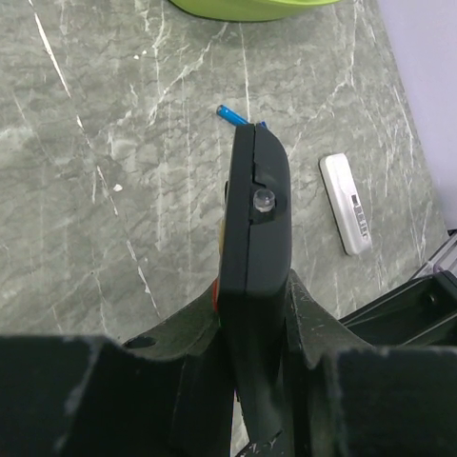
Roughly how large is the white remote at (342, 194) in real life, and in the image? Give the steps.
Actual span: about 13.1 cm
Edges: (331, 155), (360, 252)
Span in pixels = sqrt((360 - 331)^2 + (252 - 155)^2) = 101 px
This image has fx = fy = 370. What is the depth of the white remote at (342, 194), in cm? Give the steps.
Distance from the camera = focal length * actual span / span in pixels = 370 * 13.1 / 101 = 48.0 cm
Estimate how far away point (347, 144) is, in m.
0.532
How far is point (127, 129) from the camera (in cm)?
30.9
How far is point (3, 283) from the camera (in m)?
0.235
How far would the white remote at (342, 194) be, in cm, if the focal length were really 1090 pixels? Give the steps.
Distance from the camera = focal length * actual span / span in pixels = 1090 * 13.1 / 101 = 141.4 cm
